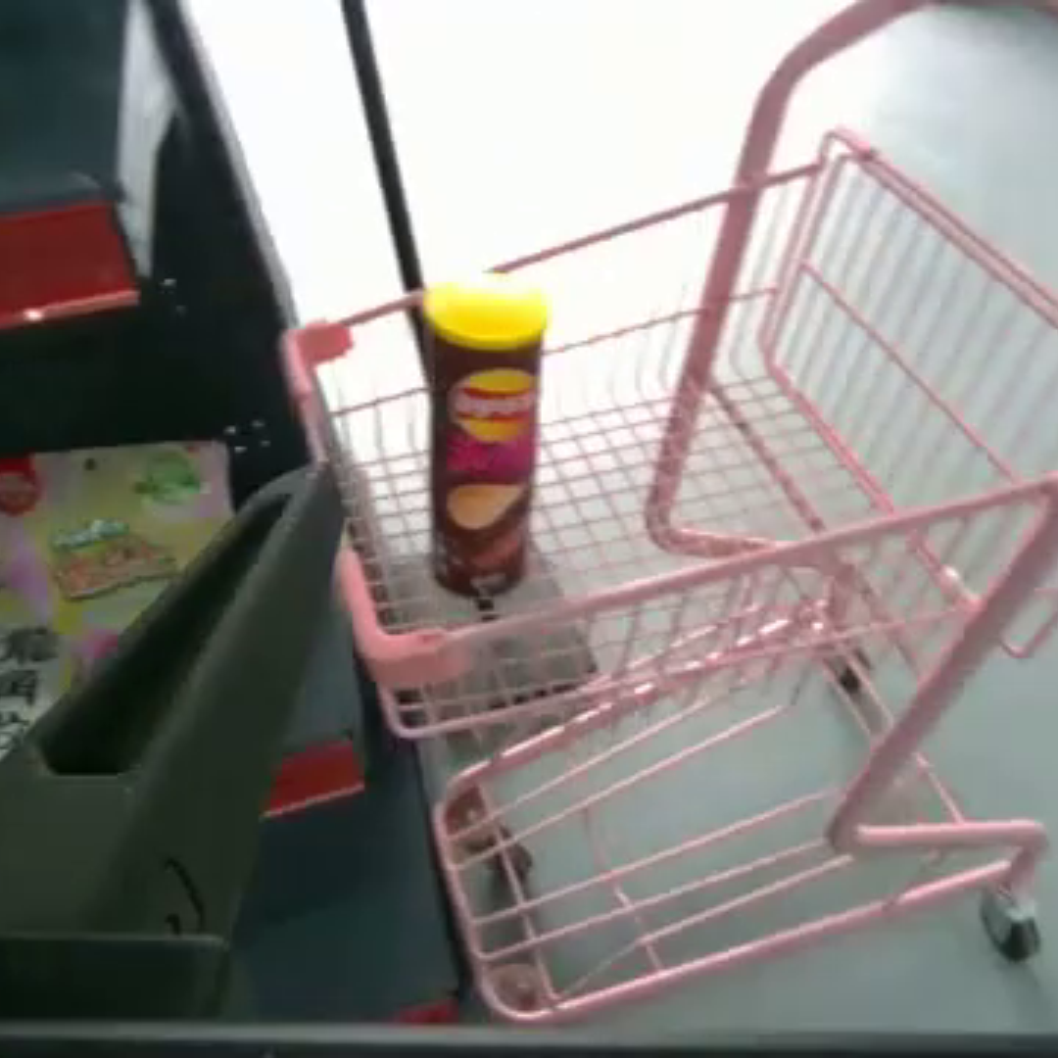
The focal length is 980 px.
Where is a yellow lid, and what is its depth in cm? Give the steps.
Location: (489, 312)
Edge pixels: (424, 312), (548, 312)
Size in the image = 548 − 424 = 124 px
Physical size ≈ 6.7 cm
Depth = focal length × physical size / size in the image = 980 × 6.7 / 124 = 53.0 cm
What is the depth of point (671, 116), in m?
2.612
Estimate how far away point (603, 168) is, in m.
2.448
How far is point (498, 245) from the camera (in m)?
2.227
